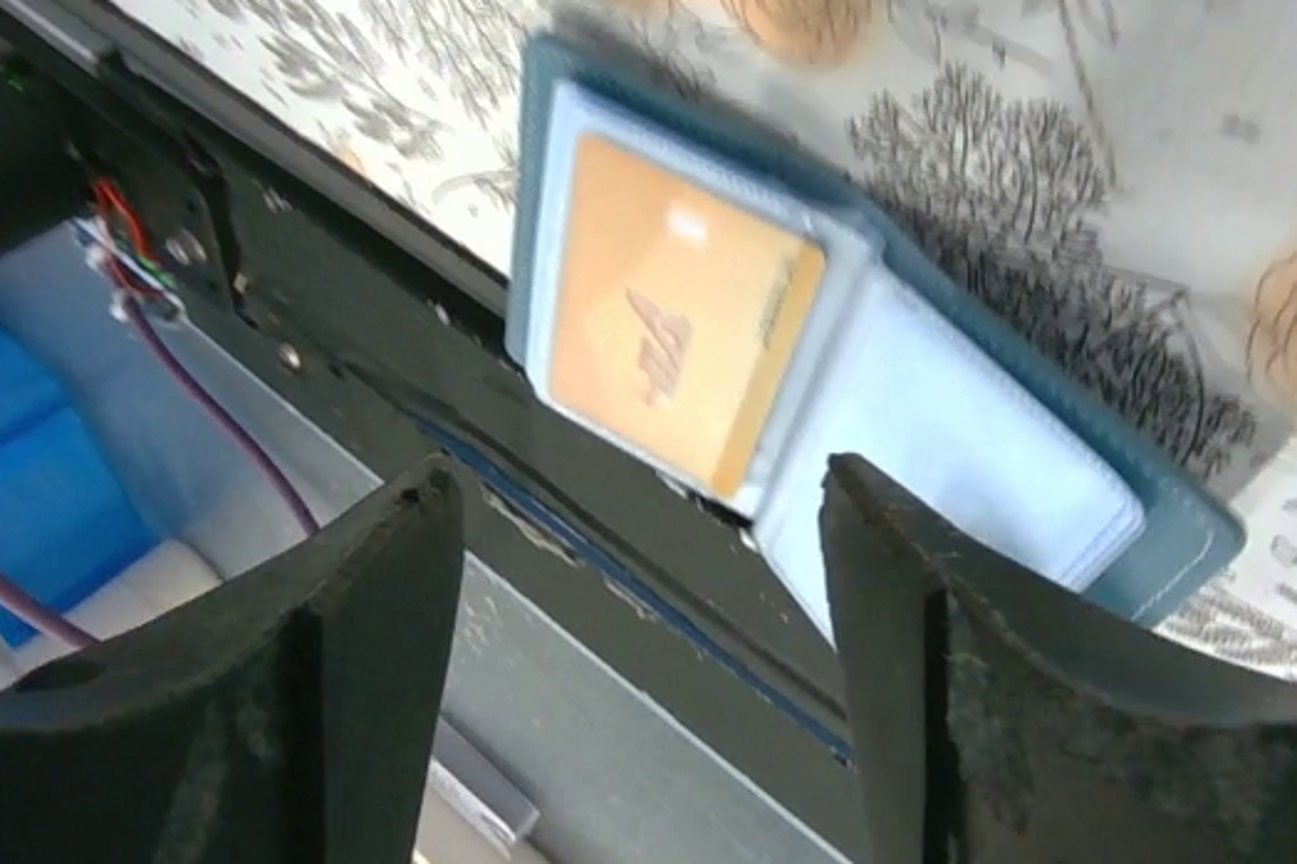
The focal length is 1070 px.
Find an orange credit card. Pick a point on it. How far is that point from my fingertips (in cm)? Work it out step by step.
Where the fingertips would meet: pixel (640, 474), depth ~ 14.9 cm
Orange credit card: pixel (691, 278), depth ~ 21.9 cm
Ahead = object depth - fingertip depth = 21.9 - 14.9 = 7.0 cm
Right of the fingertips ~ 1.0 cm
Down from the fingertips ~ -3.1 cm
Total distance = sqrt(ahead**2 + right**2 + down**2) = sqrt(7.0**2 + 1.0**2 + (-3.1)**2) = 7.7 cm
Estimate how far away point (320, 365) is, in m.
0.39
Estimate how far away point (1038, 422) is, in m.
0.17
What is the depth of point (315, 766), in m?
0.09
